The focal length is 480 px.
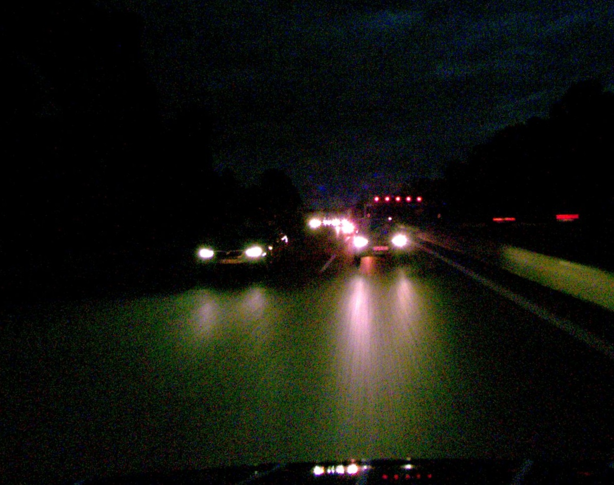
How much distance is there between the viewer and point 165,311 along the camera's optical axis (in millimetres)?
9459

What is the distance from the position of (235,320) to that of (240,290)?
3459mm

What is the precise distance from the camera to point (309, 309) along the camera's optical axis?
884cm

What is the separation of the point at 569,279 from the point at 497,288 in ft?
6.20

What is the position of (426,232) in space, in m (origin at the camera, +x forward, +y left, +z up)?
(29.44, -7.48, 0.59)

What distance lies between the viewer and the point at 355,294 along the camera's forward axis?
10.2 meters

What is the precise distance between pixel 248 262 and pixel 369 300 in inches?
193

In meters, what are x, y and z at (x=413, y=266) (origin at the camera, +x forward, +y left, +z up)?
(14.79, -3.33, -0.78)

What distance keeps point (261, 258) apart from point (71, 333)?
609cm

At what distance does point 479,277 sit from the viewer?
11.8 metres

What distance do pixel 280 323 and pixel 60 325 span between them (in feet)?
12.2

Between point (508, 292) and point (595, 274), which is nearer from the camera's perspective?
point (595, 274)

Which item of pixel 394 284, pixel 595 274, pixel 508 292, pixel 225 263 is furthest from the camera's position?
pixel 225 263

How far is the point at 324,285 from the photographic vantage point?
38.9 feet

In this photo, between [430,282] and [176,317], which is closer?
[176,317]

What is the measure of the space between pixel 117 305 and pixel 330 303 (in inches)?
173

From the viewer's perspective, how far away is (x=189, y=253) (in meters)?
24.8

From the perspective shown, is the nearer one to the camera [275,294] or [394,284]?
[275,294]

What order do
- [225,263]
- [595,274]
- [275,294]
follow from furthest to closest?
[225,263], [275,294], [595,274]

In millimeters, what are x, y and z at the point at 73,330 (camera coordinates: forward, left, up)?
(8204, 3663, -1379)

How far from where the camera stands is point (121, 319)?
351 inches

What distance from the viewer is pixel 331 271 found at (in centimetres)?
1455

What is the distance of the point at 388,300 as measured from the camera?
30.8 ft
